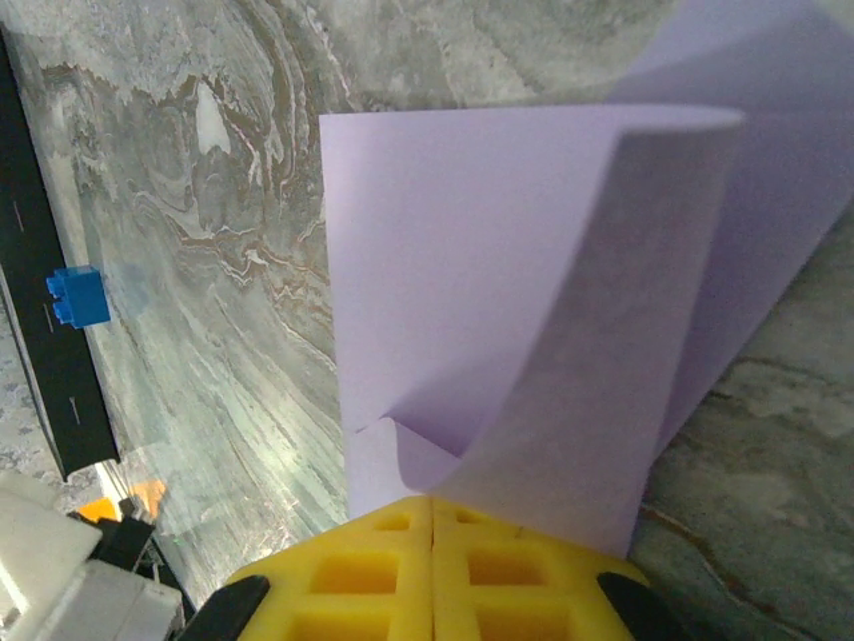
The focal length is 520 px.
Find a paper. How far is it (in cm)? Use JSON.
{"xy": [538, 321], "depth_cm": 6.8}
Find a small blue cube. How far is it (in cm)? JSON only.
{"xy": [75, 287], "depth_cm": 30.9}
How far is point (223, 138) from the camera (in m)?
0.130
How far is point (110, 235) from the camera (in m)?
0.263
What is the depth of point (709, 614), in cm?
6.0
